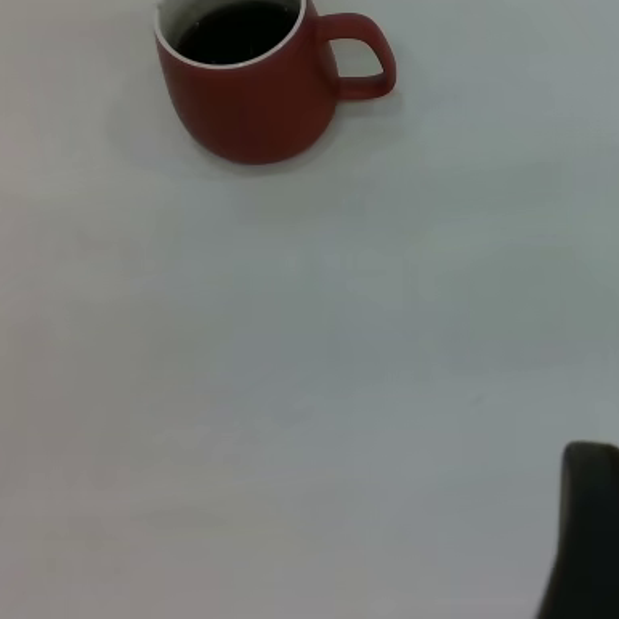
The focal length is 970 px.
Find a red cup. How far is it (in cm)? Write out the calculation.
Location: (262, 109)
Endpoints: (175, 108), (316, 11)
Size in pixels = sqrt((316 - 175)^2 + (108 - 11)^2) = 171 px
Actual size ≈ 9.4 cm
Depth = focal length * actual size / size in pixels = 970 * 9.4 / 171 = 53.3 cm
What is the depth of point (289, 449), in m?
0.478
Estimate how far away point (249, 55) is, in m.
0.553
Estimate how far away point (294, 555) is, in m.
0.454
